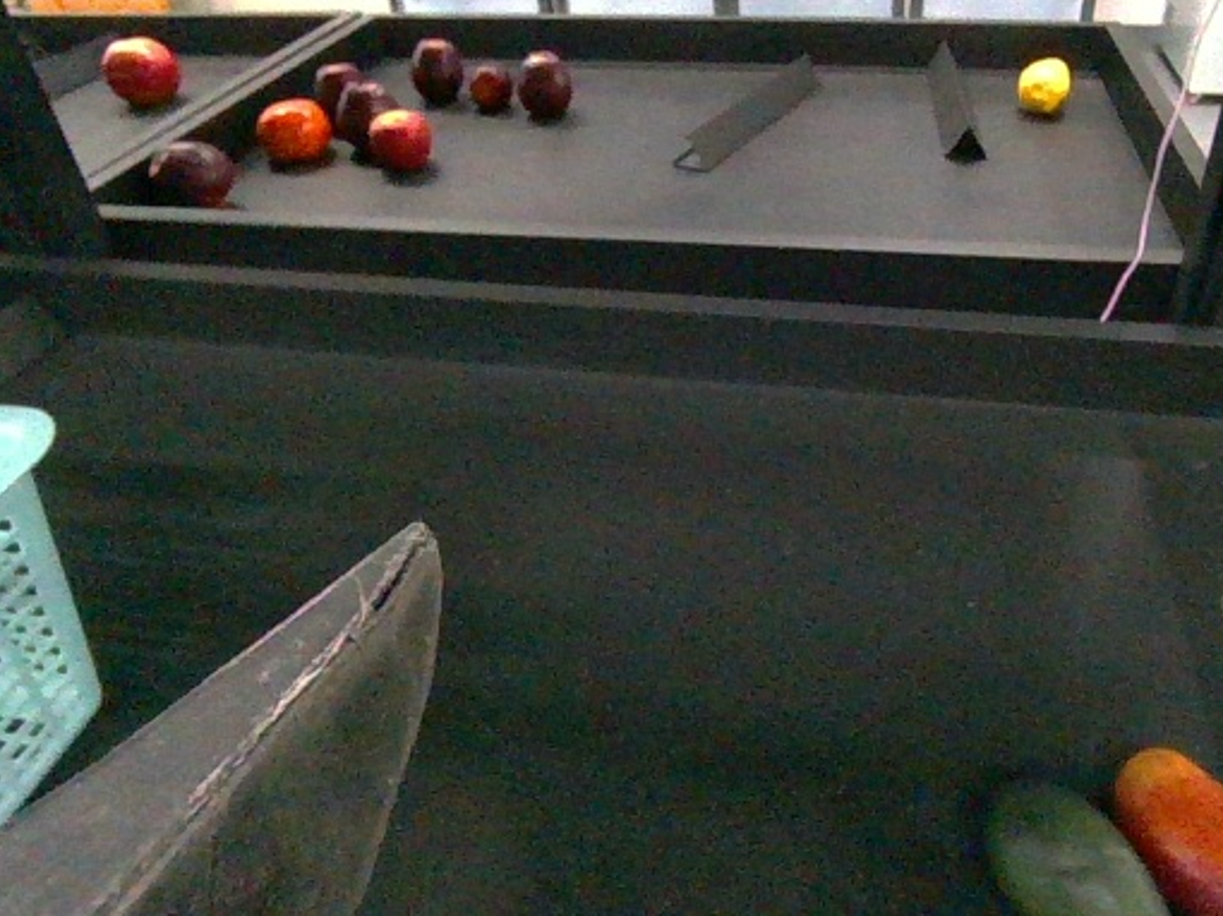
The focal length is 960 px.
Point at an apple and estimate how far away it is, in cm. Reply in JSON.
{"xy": [399, 140], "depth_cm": 125.3}
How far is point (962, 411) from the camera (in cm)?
79.9
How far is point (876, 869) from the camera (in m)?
0.477
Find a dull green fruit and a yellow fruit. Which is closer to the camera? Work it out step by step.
Dull green fruit: pixel (1065, 857), depth ~ 44.3 cm
Yellow fruit: pixel (1041, 85), depth ~ 140.5 cm
Depths: 44.3 < 140.5
Closer to the camera: dull green fruit
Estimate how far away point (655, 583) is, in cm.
65.1
